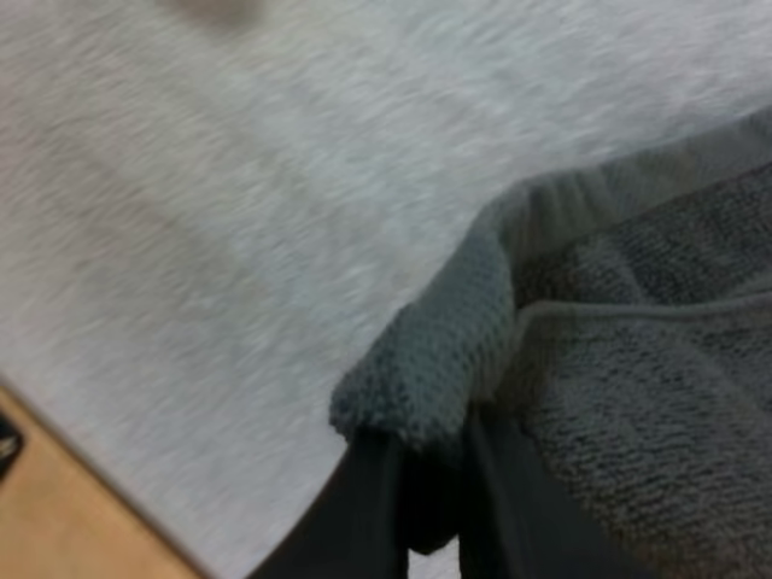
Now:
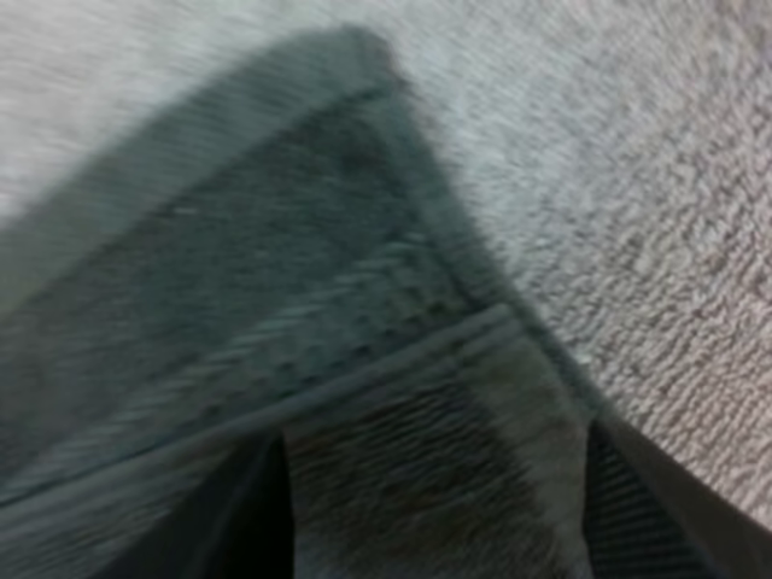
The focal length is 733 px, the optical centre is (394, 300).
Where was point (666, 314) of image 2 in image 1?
out of view
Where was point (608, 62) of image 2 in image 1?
out of view
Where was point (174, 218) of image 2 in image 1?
[729, 174]
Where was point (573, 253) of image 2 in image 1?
out of view
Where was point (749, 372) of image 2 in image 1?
out of view
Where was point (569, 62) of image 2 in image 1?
out of view
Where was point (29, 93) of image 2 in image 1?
[629, 106]
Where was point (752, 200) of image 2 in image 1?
out of view
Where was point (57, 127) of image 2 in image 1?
[647, 125]
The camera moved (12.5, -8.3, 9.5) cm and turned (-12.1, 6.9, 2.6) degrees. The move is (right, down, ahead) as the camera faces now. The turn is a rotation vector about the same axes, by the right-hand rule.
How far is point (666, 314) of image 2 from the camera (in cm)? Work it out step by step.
Same point in image 1: out of view, so can't triangulate
Depth ≈ 14.2 cm
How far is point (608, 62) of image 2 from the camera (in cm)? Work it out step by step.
Same point in image 1: out of view, so can't triangulate
Depth ≈ 13.8 cm
